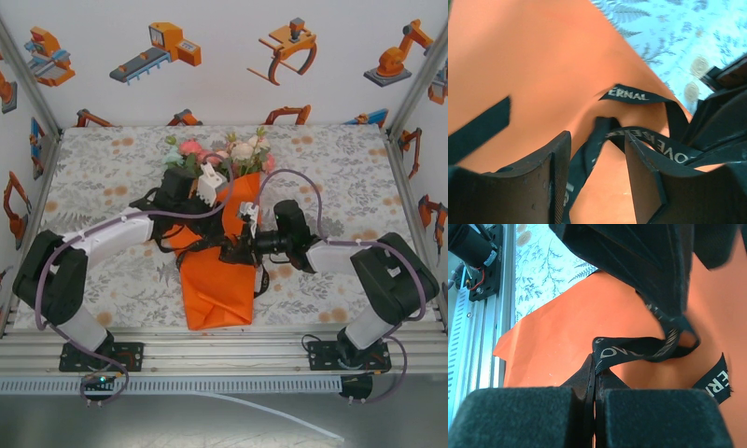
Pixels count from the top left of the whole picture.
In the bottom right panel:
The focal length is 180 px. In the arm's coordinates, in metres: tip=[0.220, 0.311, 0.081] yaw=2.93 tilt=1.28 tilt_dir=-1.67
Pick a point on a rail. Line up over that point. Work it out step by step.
Rail: at (475, 341)
Going straight down, the gripper lands at: (609, 368)
Offset right in the image ≈ -0.262 m
Offset up in the image ≈ 0.075 m
Image right, in the arm's axes = (cos(yaw), sin(yaw)) = (cos(2.93), sin(2.93)) = (-0.978, 0.210)
Image up, in the arm's axes = (-sin(yaw), cos(yaw)) = (-0.210, -0.978)
Move = offset right · image right + offset up · image up = -0.262 · (-0.978, 0.210) + 0.075 · (-0.210, -0.978) = (0.240, -0.128) m
Target = tip + move = (0.220, 0.311) + (0.240, -0.128) = (0.460, 0.183) m
Distance to move = √(0.240² + (-0.128)²) = 0.272 m
Already lined up (within 0.02 m)? 0.272 ≥ 0.02, so no
